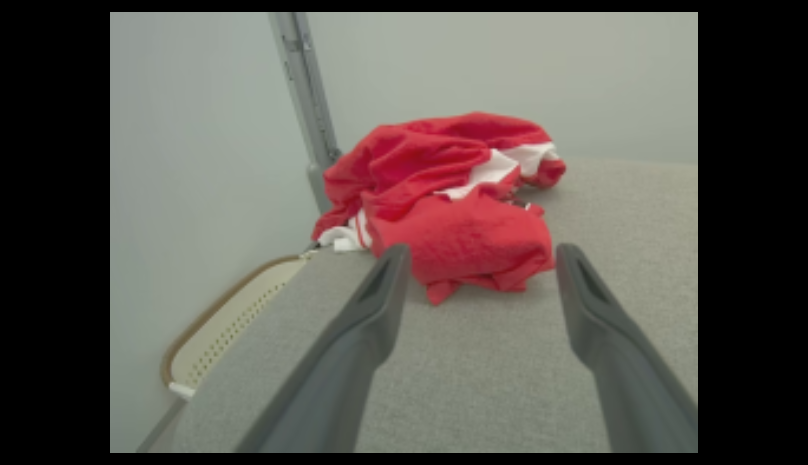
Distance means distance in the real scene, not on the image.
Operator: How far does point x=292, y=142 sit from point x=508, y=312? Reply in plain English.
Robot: Around 71.1 centimeters, point to point.
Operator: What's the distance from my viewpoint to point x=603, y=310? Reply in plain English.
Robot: Roughly 7.3 centimeters.
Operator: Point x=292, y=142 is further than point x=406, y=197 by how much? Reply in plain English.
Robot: Around 52.6 centimeters deeper.
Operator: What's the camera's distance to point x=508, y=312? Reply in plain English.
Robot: Depth: 26.8 centimeters.
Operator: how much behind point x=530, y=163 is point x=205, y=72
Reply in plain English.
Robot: My estimate is 28.4 centimeters.
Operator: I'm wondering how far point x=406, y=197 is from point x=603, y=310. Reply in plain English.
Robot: It's about 25.9 centimeters.
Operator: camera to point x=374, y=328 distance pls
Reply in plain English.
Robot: Its depth is about 8.0 centimeters.
